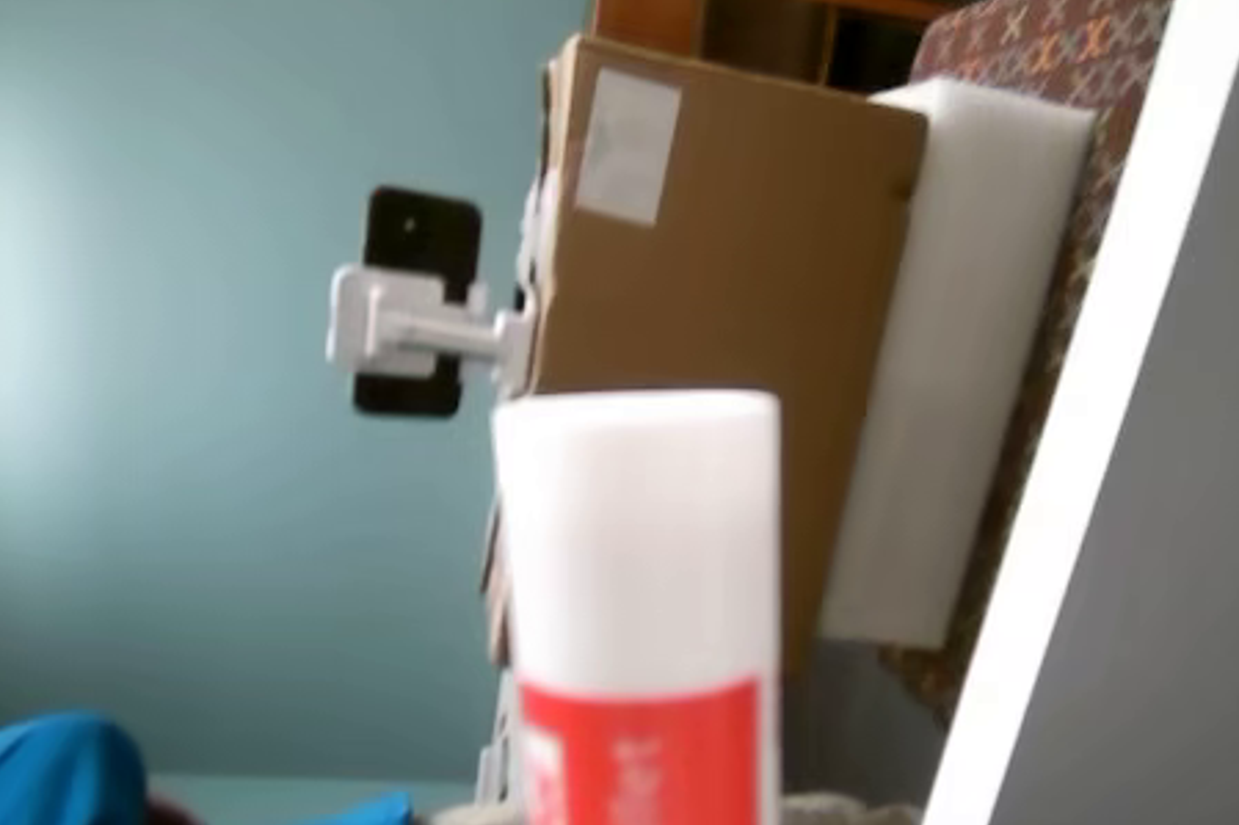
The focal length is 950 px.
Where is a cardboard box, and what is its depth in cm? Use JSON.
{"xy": [724, 244], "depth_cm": 55.4}
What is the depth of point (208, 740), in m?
2.966
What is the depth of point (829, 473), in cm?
62.8
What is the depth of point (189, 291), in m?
2.466
